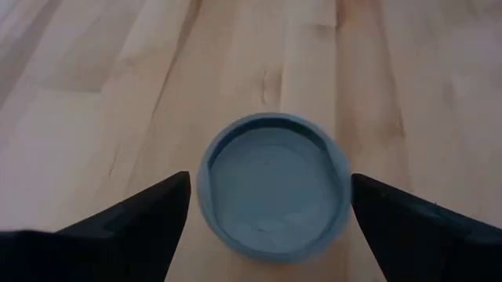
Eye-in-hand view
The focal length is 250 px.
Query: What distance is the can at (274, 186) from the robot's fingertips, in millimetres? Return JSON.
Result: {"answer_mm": 1}
